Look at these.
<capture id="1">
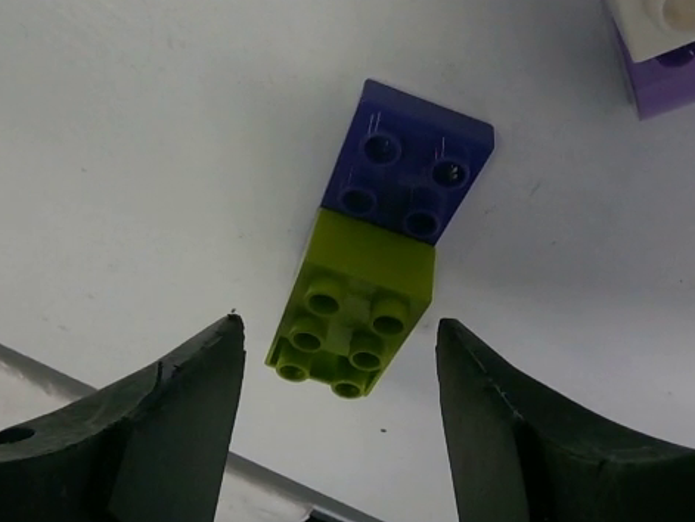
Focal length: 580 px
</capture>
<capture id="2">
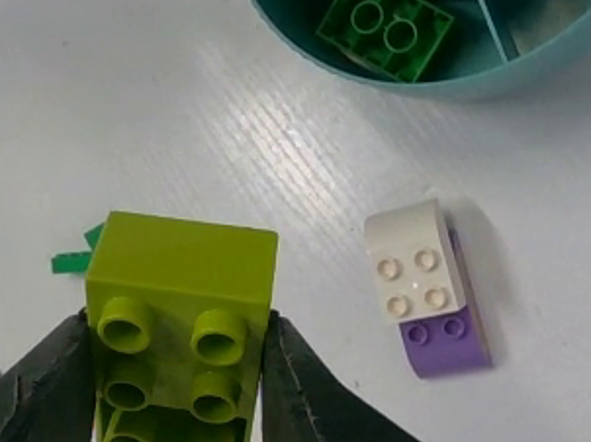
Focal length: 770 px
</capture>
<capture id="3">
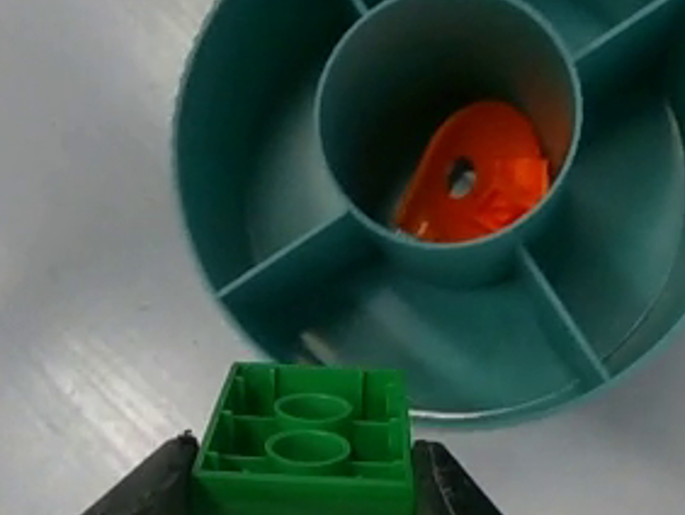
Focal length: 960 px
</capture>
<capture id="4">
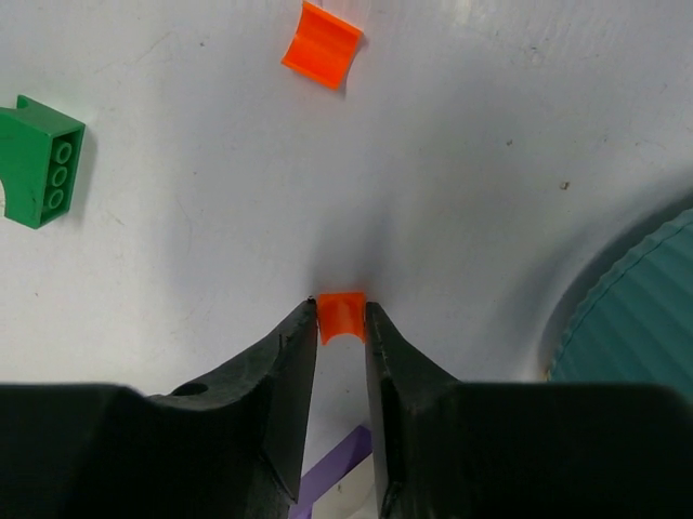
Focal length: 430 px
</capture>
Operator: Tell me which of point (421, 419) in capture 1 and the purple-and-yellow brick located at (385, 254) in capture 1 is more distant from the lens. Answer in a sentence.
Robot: I'd go with point (421, 419) in capture 1.
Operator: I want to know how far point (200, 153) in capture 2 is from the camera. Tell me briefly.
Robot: 40.3 centimetres.
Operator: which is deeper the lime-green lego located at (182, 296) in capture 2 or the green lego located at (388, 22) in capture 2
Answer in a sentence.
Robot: That would be the green lego.
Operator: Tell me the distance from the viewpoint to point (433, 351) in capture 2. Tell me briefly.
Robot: Approximately 34.6 centimetres.
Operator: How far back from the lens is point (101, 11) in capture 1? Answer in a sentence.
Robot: That's 12.7 centimetres.
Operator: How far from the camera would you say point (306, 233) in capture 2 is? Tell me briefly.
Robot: Roughly 38.3 centimetres from the viewpoint.
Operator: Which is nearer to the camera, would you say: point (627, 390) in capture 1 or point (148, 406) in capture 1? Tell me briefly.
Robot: Going with point (148, 406) in capture 1.
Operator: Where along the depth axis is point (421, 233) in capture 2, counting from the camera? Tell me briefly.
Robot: Around 32.7 centimetres.
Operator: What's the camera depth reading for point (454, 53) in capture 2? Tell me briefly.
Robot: Looks like 32.2 centimetres.
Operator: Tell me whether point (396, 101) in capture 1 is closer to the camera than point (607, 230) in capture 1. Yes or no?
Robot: yes
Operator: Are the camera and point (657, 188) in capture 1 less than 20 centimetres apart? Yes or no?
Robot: yes
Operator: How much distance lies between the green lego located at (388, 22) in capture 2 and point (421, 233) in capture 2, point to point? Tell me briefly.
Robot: Roughly 8.7 centimetres in a straight line.
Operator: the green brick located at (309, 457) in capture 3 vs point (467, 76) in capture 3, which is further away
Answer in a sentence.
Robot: That's point (467, 76) in capture 3.
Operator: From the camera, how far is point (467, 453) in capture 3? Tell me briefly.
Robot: Looks like 33.0 centimetres.
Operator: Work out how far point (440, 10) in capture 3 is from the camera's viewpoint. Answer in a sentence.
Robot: Its depth is about 23.7 centimetres.
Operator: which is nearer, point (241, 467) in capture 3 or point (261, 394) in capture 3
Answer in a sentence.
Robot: I'd say point (241, 467) in capture 3.
